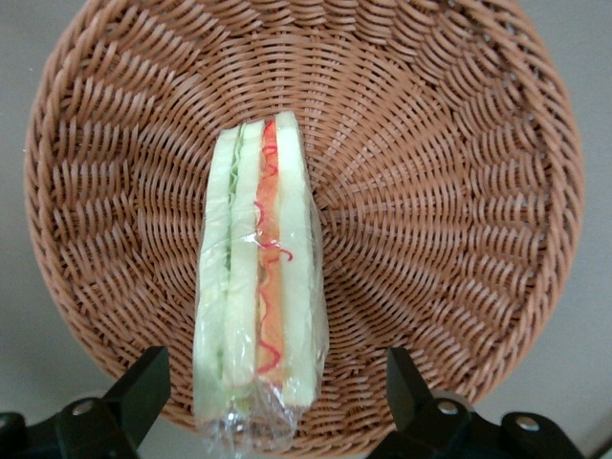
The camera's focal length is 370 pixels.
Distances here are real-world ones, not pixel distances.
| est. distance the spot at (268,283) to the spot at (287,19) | 150 millimetres |
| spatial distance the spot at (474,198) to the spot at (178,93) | 193 millimetres |
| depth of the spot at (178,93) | 223 millimetres |
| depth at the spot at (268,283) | 156 millimetres |
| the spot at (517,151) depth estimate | 191 millimetres |
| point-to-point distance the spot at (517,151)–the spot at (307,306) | 136 millimetres |
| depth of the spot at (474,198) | 230 millimetres |
